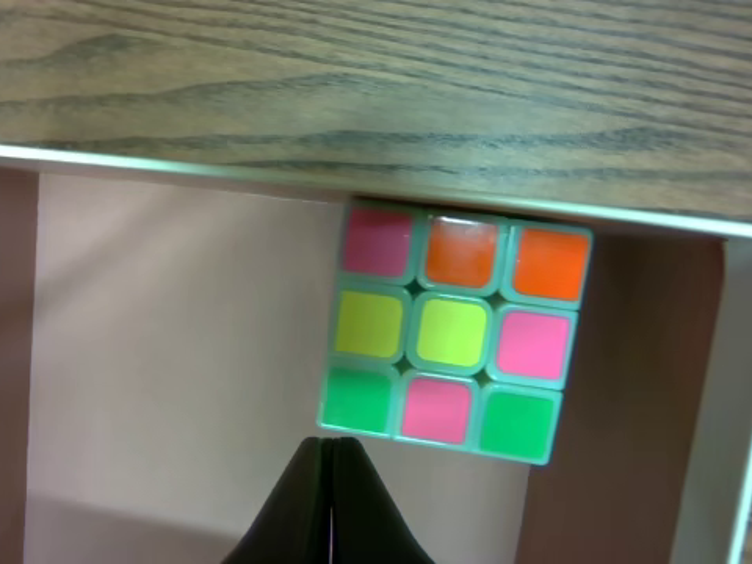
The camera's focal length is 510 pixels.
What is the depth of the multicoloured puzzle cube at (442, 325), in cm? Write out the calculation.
Real size ≈ 5.3 cm
Edges: (334, 307), (570, 347)
Size in pixels = √((570 - 334)² + (347 - 307)²) = 239 px
Distance from the camera = focal length × real size / size in pixels = 510 × 5.3 / 239 = 11.3 cm
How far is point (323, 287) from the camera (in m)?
0.17
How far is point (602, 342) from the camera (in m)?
0.14
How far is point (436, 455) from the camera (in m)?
0.18
